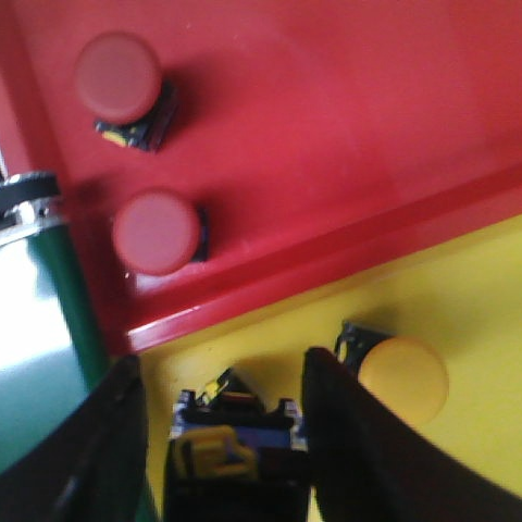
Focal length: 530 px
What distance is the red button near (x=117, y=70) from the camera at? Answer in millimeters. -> 233 millimeters
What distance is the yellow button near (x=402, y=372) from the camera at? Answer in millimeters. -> 233 millimeters
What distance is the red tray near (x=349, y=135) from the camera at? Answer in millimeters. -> 312 millimeters
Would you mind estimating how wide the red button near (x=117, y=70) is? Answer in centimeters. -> 3.9 centimeters
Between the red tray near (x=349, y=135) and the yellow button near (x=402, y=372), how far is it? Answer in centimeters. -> 14.4 centimeters
